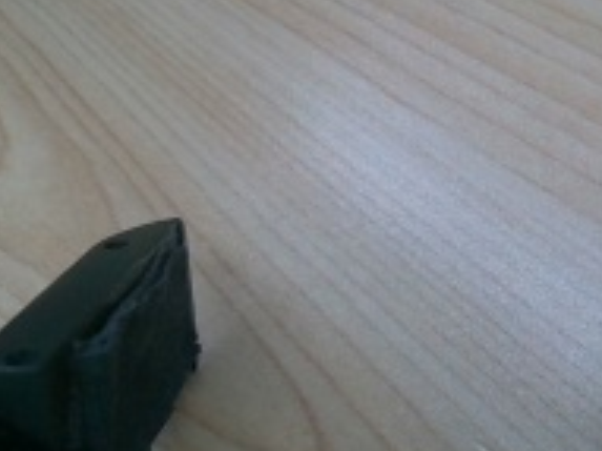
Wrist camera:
Q1. How far away does point (42, 203) sit from the point where this was shot in metres?
A1. 0.121 meters

Q2. How far is point (527, 241) to point (215, 159) in metres?
A2. 0.055 meters

Q3. Depth reading at point (215, 159) in metres?
A3. 0.121 meters

